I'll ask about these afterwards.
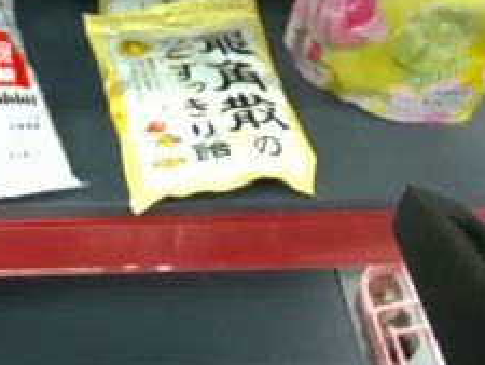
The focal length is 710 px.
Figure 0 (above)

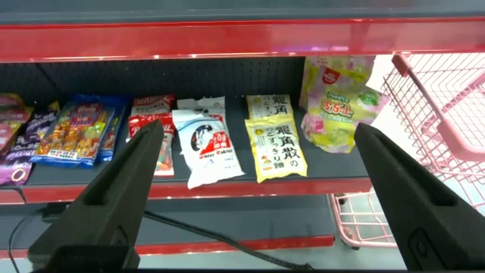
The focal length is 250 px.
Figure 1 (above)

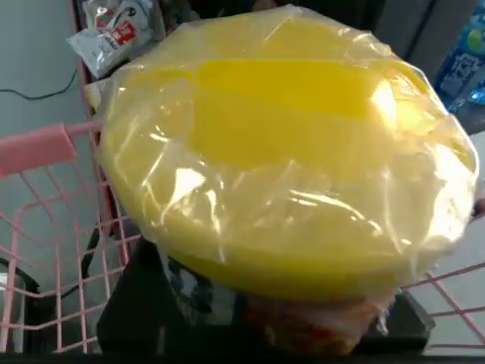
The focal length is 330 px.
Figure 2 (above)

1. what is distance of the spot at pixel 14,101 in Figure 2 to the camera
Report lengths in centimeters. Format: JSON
{"estimate_cm": 126.8}
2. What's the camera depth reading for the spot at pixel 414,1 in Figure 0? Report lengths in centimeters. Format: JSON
{"estimate_cm": 47.6}
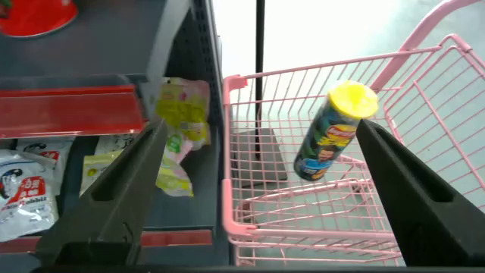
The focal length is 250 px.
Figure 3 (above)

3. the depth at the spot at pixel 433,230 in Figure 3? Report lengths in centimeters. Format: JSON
{"estimate_cm": 7.2}
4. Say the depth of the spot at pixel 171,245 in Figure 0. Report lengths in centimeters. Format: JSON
{"estimate_cm": 43.9}
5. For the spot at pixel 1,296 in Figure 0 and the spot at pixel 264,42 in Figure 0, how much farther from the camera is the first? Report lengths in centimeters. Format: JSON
{"estimate_cm": 23.1}
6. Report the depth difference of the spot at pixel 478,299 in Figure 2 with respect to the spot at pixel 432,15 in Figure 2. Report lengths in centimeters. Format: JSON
{"estimate_cm": 65.3}
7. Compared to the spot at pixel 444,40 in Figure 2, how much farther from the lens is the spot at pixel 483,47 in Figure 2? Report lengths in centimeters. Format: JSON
{"estimate_cm": 13.5}
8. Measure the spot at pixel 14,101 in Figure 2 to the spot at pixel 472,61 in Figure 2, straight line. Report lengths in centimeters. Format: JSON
{"estimate_cm": 148.4}
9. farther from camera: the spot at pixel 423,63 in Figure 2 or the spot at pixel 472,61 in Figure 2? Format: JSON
{"estimate": "spot at pixel 472,61 in Figure 2"}
